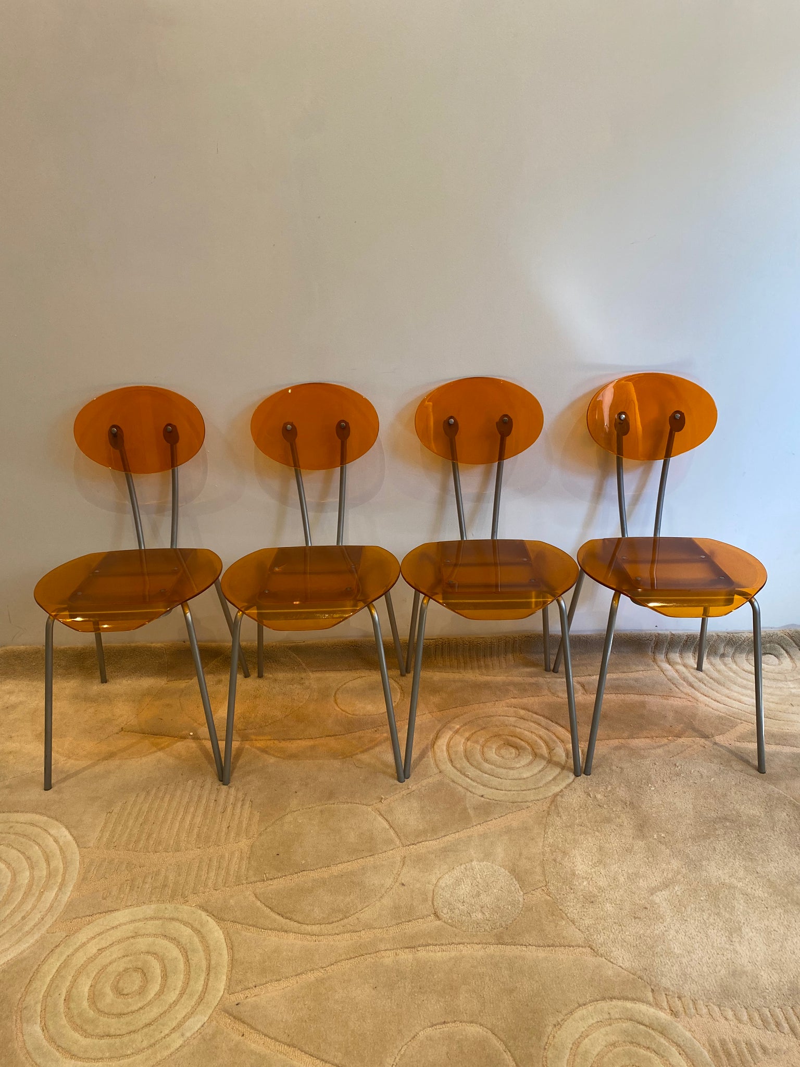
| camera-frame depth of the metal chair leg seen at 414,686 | 1.60 meters. |
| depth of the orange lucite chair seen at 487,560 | 1.74 meters. |
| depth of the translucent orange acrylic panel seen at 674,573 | 1.66 meters. |
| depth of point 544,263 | 1.73 meters. |
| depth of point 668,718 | 1.83 meters. |
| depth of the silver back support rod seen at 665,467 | 1.84 meters. |
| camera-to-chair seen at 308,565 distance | 1.73 meters. |
